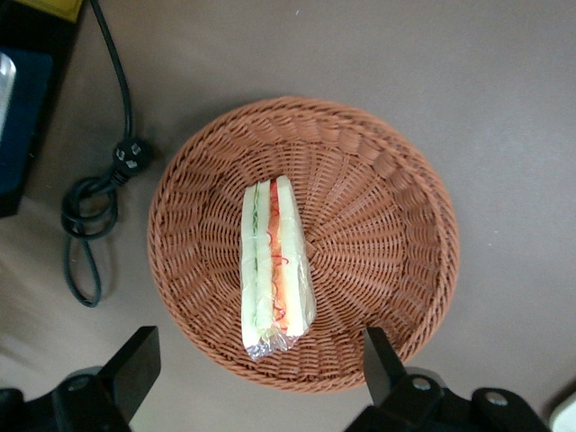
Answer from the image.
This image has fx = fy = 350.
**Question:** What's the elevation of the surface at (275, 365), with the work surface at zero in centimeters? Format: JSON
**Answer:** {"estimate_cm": 4.2}

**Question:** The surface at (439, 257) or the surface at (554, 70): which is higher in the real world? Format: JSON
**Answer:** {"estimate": "surface at (439, 257)"}

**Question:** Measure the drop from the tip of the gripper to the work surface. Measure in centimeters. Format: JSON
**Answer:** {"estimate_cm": 21.5}

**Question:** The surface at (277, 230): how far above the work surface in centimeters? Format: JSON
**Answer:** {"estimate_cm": 6.7}

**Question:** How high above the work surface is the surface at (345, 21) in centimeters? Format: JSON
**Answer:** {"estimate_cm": 0.0}

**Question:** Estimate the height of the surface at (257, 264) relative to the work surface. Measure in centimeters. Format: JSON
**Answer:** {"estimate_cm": 8.4}

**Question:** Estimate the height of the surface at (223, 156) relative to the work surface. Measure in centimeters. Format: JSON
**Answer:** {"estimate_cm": 2.1}

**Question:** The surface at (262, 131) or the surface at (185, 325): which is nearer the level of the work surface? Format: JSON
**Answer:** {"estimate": "surface at (262, 131)"}

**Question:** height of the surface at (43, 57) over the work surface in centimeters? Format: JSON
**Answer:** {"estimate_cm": 4.5}

